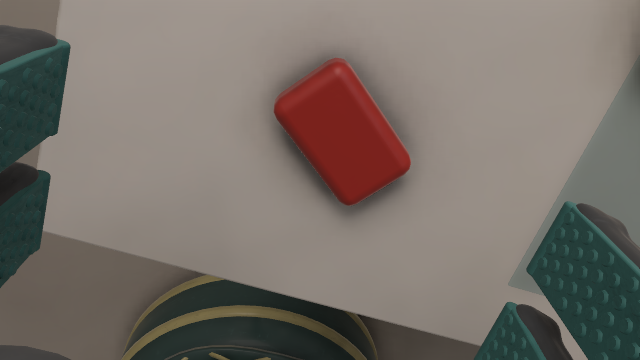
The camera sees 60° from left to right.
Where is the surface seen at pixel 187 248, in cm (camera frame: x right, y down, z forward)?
(-6.1, 3.1, 25.2)

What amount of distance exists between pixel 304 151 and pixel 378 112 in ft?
0.11

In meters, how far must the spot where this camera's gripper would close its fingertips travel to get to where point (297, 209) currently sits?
0.12

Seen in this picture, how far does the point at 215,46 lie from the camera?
0.21 metres

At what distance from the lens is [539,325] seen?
130 mm

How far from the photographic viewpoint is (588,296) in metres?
0.11

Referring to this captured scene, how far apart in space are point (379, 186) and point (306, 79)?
0.171 feet

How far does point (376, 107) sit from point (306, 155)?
33 millimetres

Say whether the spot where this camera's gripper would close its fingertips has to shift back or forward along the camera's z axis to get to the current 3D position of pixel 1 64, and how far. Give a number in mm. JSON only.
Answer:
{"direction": "back", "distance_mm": 40}

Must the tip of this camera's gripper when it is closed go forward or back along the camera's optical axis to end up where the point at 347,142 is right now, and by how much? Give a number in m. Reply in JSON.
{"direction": "forward", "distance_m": 0.084}

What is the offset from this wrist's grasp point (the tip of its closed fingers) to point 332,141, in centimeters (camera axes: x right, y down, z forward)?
(0.9, -2.5, 8.4)

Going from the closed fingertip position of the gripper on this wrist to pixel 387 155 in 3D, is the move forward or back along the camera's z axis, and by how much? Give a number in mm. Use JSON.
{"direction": "forward", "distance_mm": 87}

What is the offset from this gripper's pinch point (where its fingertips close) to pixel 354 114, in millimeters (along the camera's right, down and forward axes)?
(18, -35, 80)

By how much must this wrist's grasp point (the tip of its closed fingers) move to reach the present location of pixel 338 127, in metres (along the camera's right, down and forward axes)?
(0.012, -0.030, 0.082)

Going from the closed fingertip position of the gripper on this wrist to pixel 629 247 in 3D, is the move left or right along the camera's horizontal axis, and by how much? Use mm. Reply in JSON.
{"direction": "right", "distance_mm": 66}

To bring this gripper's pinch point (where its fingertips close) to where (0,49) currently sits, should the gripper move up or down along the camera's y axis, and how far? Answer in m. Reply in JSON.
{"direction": "up", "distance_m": 0.032}

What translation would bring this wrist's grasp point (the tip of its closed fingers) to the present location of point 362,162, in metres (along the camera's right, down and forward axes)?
(0.021, -0.017, 0.088)

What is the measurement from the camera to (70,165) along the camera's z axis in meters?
0.23

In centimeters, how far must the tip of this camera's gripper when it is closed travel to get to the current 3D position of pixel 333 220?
12.0

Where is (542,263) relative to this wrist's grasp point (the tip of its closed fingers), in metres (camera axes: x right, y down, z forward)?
(0.056, 0.009, -0.001)
